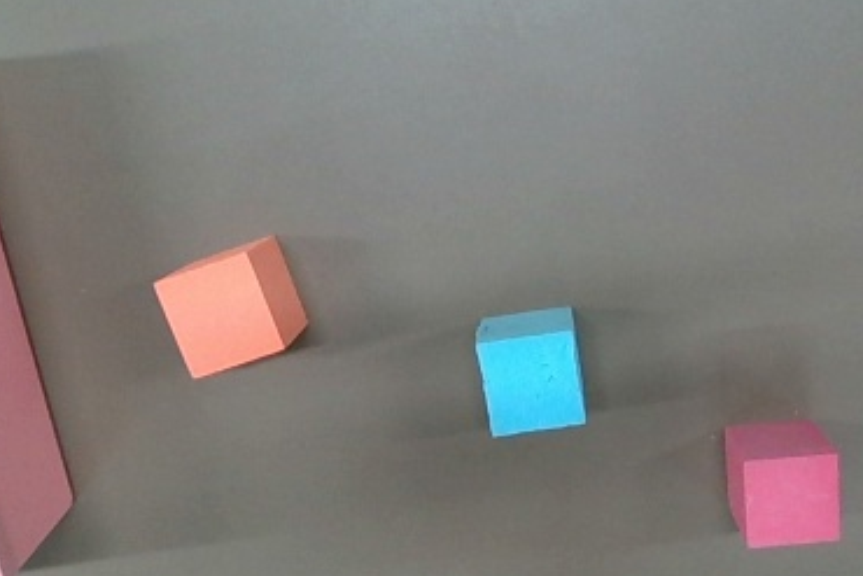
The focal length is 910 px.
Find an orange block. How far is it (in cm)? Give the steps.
Position in the image: (232, 306)
Edge pixels: (172, 330), (293, 286)
Apparent size = sqrt((293 - 172)^2 + (330 - 286)^2) = 129 px
Real size: about 7.5 cm
Depth = focal length * real size / apparent size = 910 * 7.5 / 129 = 52.9 cm
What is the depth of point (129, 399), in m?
0.603
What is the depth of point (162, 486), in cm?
61.6
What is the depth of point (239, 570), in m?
0.630
